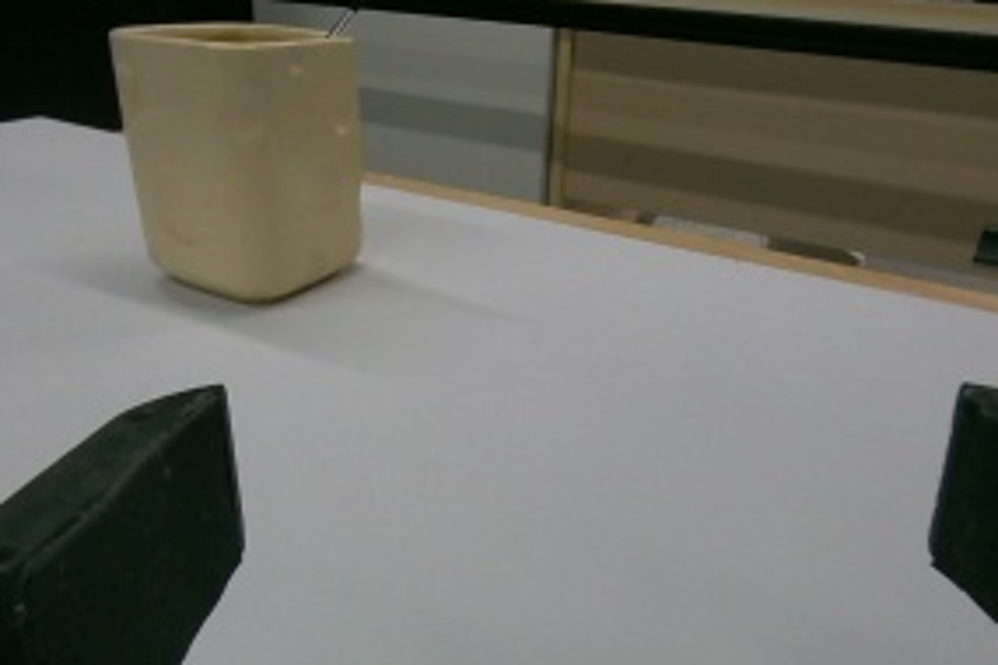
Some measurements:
Confirm or deny: the cup is wider than 14 cm. Answer yes or no. -> no
How far from the camera would you say the cup is in cm? Answer in a sentence. -> Along the camera's viewing axis, the cup is 29.7 cm out.
